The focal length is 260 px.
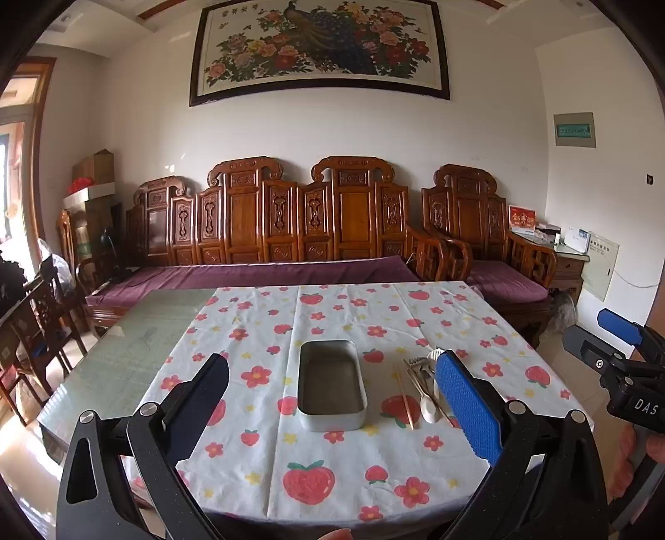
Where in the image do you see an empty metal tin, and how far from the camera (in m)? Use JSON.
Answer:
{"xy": [333, 384], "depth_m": 0.513}

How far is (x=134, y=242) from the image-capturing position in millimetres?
1532

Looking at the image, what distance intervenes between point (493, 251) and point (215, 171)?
6.633ft

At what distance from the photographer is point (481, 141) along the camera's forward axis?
1420mm

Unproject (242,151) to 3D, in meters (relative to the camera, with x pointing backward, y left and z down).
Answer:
(-1.462, 0.598, -0.870)

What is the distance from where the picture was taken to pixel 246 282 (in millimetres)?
1289

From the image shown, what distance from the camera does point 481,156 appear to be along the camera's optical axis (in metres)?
1.46

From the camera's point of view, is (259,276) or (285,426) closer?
(285,426)

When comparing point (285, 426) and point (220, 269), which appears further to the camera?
point (220, 269)

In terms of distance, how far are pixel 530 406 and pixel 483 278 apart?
3.200ft

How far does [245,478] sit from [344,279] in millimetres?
1053

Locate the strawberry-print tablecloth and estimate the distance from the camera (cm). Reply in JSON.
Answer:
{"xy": [333, 308], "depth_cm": 81.9}

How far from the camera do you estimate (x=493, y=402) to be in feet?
0.23

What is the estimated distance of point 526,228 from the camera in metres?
1.53

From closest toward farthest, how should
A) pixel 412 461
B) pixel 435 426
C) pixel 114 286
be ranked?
pixel 412 461 → pixel 435 426 → pixel 114 286

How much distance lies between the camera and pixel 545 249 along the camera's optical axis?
3.740 ft

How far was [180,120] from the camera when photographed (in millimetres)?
1322

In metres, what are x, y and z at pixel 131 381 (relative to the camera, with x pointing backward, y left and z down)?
(-0.459, 0.507, 0.251)

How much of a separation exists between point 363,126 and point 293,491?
5.784ft

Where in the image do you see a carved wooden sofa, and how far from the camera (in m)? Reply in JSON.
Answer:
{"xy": [270, 232], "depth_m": 1.562}
